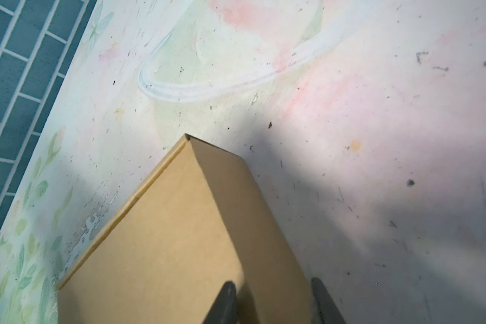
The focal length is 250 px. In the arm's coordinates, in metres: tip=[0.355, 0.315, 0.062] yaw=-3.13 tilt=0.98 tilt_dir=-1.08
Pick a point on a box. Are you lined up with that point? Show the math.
Box: pixel (157, 245)
Going straight down, the gripper lands at: (265, 293)
Error right in the image: about -0.064 m
Error up in the image: about 0.018 m
Image right, in the arm's axes = (cos(yaw), sin(yaw)) = (cos(-3.13), sin(-3.13)) = (-1.000, -0.012)
Image up, in the arm's axes = (-sin(yaw), cos(yaw)) = (0.012, -1.000)
Move = error right * image right + error up * image up = -0.064 * (-1.000, -0.012) + 0.018 * (0.012, -1.000) = (0.064, -0.017) m
Target = tip + move = (0.355, 0.315) + (0.064, -0.017) = (0.419, 0.298) m
Length of the move = sqrt(0.064^2 + (-0.017)^2) = 0.066 m
Lined up (within 0.02 m)? 0.066 >= 0.02, so no
